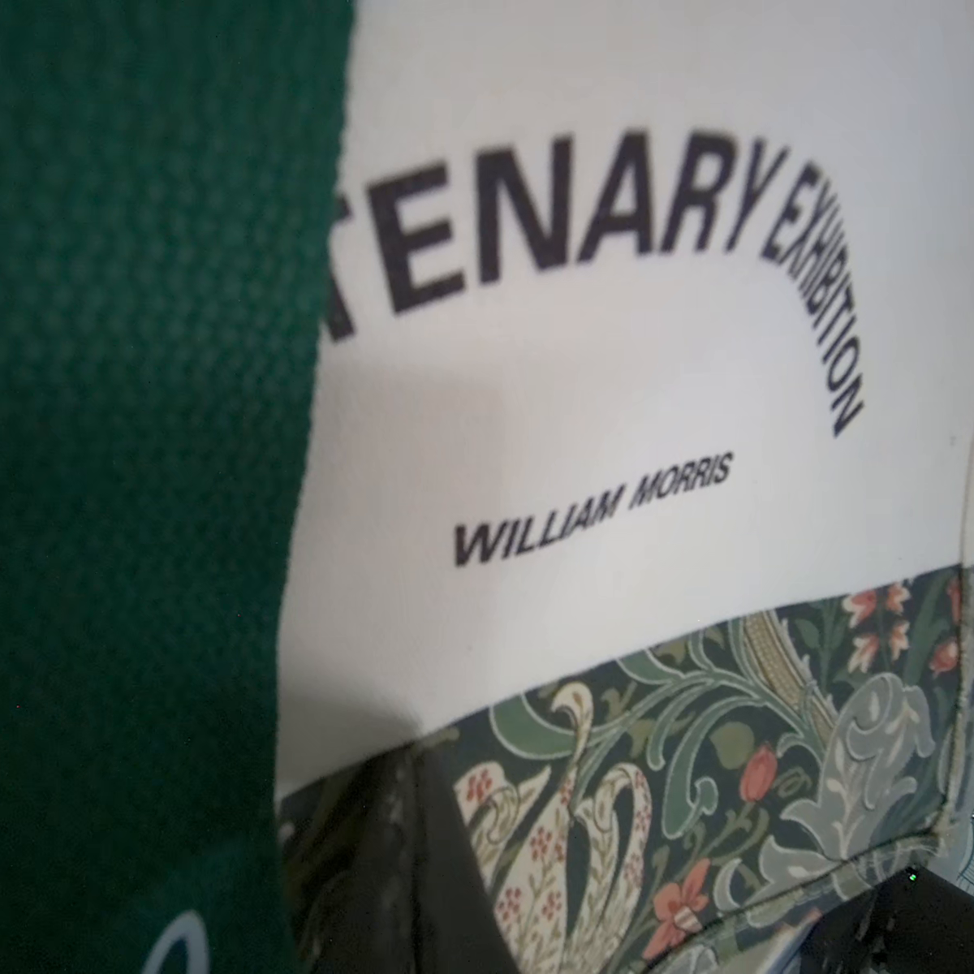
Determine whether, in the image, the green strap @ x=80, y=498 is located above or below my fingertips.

above

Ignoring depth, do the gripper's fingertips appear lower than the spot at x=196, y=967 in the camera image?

no

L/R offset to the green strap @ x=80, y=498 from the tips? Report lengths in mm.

left: 31

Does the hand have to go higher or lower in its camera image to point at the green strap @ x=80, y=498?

up

